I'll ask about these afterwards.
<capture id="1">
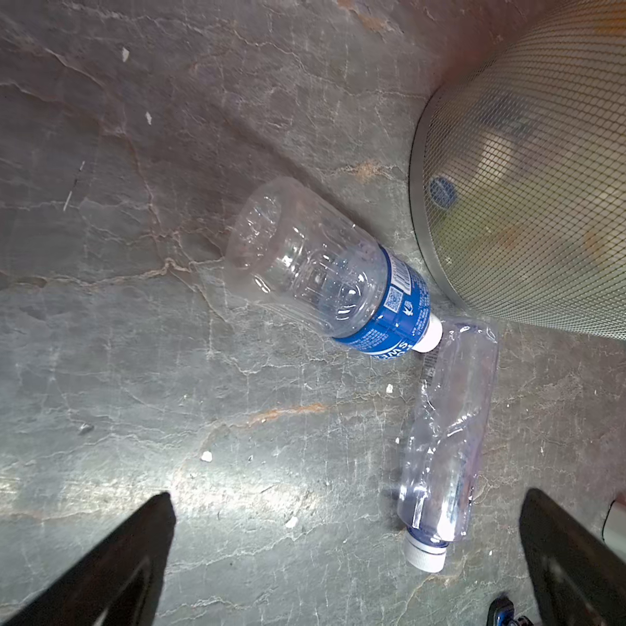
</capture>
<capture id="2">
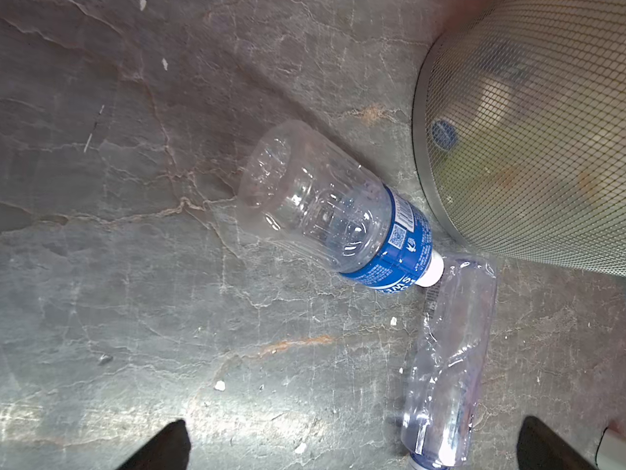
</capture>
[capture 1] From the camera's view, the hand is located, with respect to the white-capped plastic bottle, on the left.
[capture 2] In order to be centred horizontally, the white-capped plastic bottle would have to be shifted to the left.
